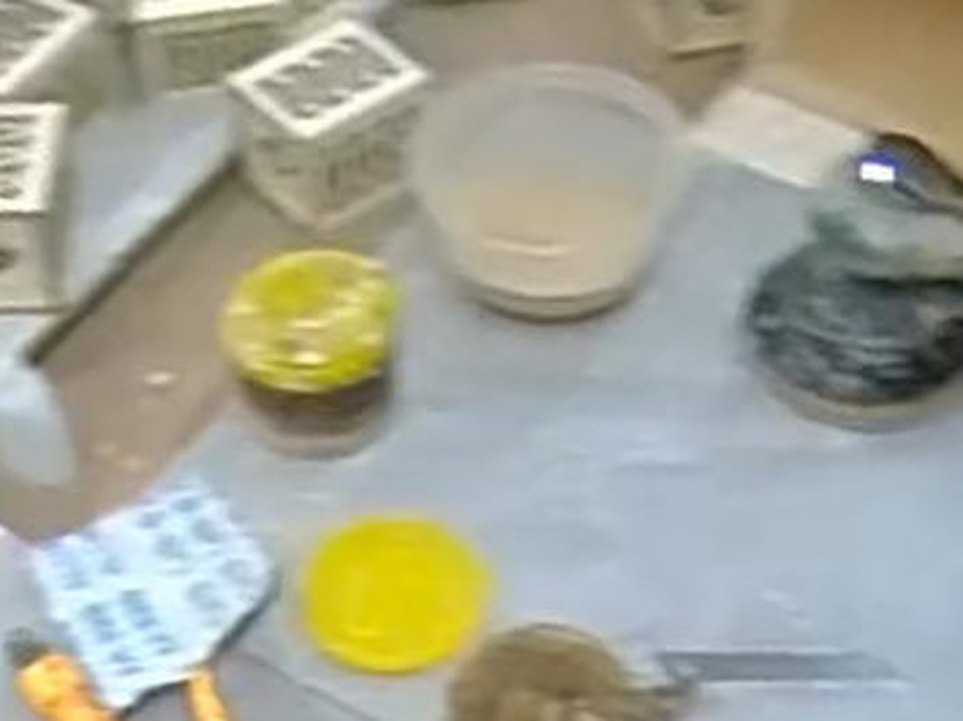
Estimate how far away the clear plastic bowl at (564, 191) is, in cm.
96.9
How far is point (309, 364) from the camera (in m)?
0.876
